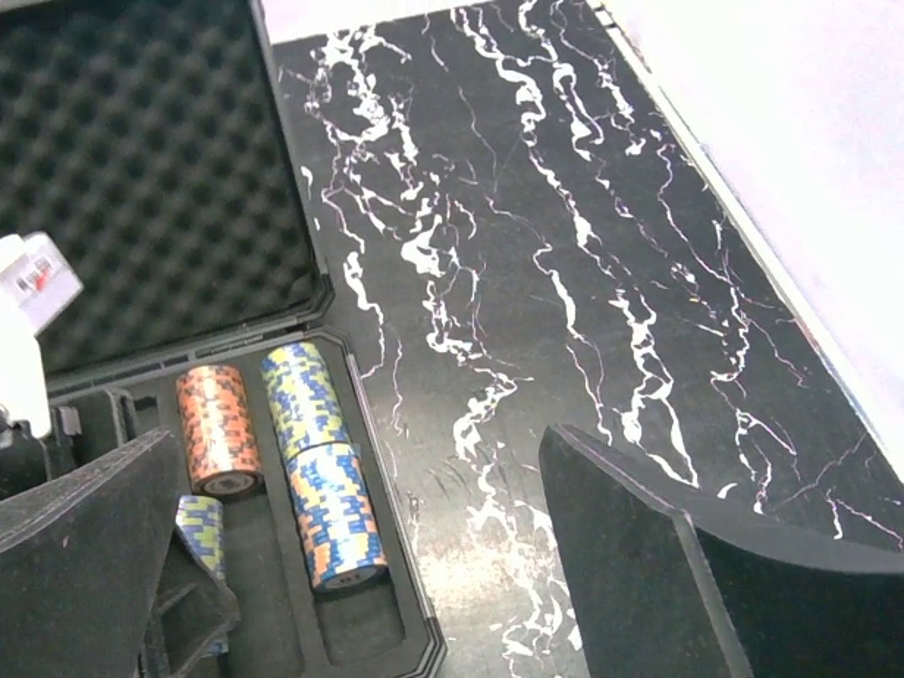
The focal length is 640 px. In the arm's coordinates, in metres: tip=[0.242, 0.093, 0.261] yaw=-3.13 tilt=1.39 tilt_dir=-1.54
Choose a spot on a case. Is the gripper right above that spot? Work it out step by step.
Case: at (72, 118)
Spot straight below the gripper: (398, 590)
Offset right in the image ≈ -0.174 m
Offset up in the image ≈ 0.242 m
Image right, in the arm's axes = (cos(yaw), sin(yaw)) = (cos(-3.13), sin(-3.13)) = (-1.000, -0.012)
Image up, in the arm's axes = (-sin(yaw), cos(yaw)) = (0.012, -1.000)
Move = offset right × image right + offset up × image up = -0.174 × (-1.000, -0.012) + 0.242 × (0.012, -1.000) = (0.177, -0.240) m
New position = tip + move = (0.242, 0.093) + (0.177, -0.240) = (0.419, -0.147) m
Length of the move = √(0.177² + (-0.240)²) = 0.298 m
Lined up (within 0.02 m)? 0.298 ≥ 0.02, so no
